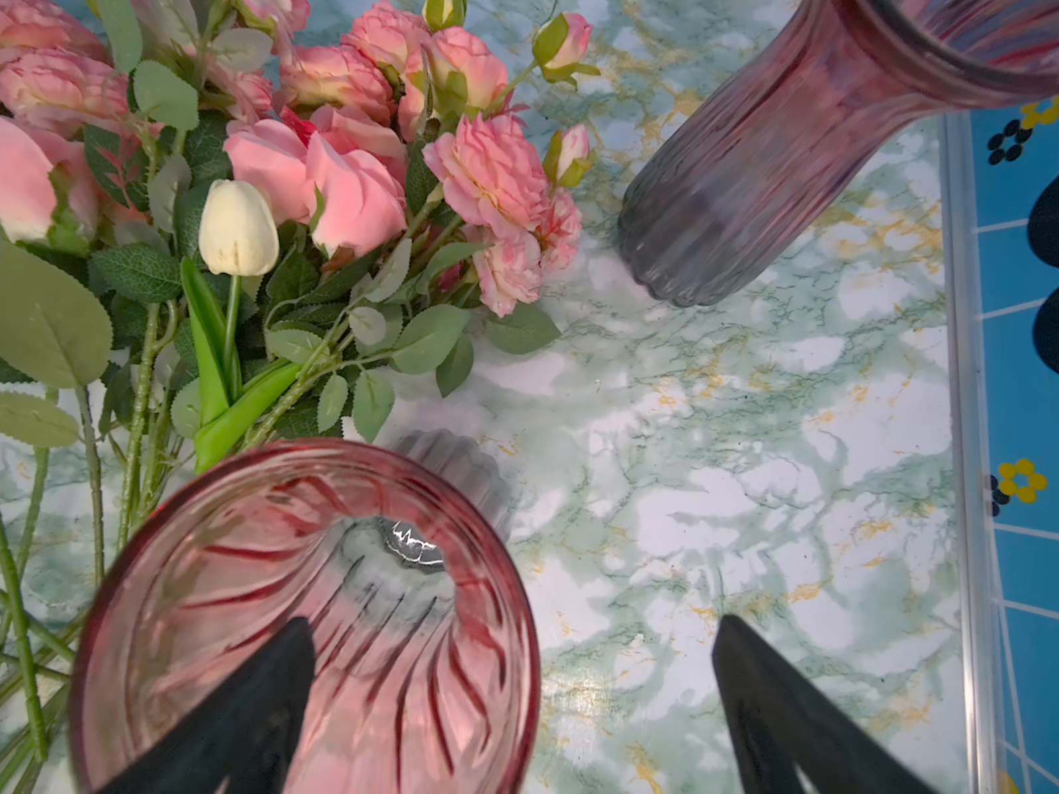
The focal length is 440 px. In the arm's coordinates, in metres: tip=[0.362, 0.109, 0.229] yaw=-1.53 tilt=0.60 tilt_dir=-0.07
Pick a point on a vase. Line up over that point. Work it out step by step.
Vase: pixel (868, 64)
Spot straight below the gripper: (501, 626)
Offset right in the picture ≈ 0.113 m
Offset up in the picture ≈ 0.151 m
Picture right, in the arm's axes = (cos(yaw), sin(yaw)) = (cos(-1.53), sin(-1.53)) = (0.041, -0.999)
Picture up, in the arm's axes = (-sin(yaw), cos(yaw)) = (0.999, 0.041)
Move = offset right × picture right + offset up × picture up = 0.113 × (0.041, -0.999) + 0.151 × (0.999, 0.041) = (0.155, -0.107) m
Goal = tip + move = (0.362, 0.109) + (0.155, -0.107) = (0.517, 0.002) m
Distance to move = √(0.155² + (-0.107)²) = 0.188 m
Already lined up (within 0.02 m)? 0.188 ≥ 0.02, so no
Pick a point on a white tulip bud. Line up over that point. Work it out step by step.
White tulip bud: pixel (236, 224)
Spot straight below the gripper: (501, 626)
Offset right in the picture ≈ -0.125 m
Offset up in the picture ≈ 0.140 m
Picture right, in the arm's axes = (cos(yaw), sin(yaw)) = (cos(-1.53), sin(-1.53)) = (0.041, -0.999)
Picture up, in the arm's axes = (-sin(yaw), cos(yaw)) = (0.999, 0.041)
Move = offset right × picture right + offset up × picture up = -0.125 × (0.041, -0.999) + 0.140 × (0.999, 0.041) = (0.135, 0.131) m
Goal = tip + move = (0.362, 0.109) + (0.135, 0.131) = (0.497, 0.240) m
Distance to move = √(0.135² + 0.131²) = 0.188 m
Already lined up (within 0.02 m)? 0.188 ≥ 0.02, so no
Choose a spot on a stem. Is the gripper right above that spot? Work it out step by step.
Stem: pixel (82, 392)
Spot straight below the gripper: (501, 626)
Offset right in the picture ≈ -0.219 m
Offset up in the picture ≈ 0.065 m
Picture right, in the arm's axes = (cos(yaw), sin(yaw)) = (cos(-1.53), sin(-1.53)) = (0.041, -0.999)
Picture up, in the arm's axes = (-sin(yaw), cos(yaw)) = (0.999, 0.041)
Move = offset right × picture right + offset up × picture up = -0.219 × (0.041, -0.999) + 0.065 × (0.999, 0.041) = (0.056, 0.221) m
Goal = tip + move = (0.362, 0.109) + (0.056, 0.221) = (0.418, 0.330) m
Distance to move = √(0.056² + 0.221²) = 0.228 m
Lined up (within 0.02 m)? 0.228 ≥ 0.02, so no
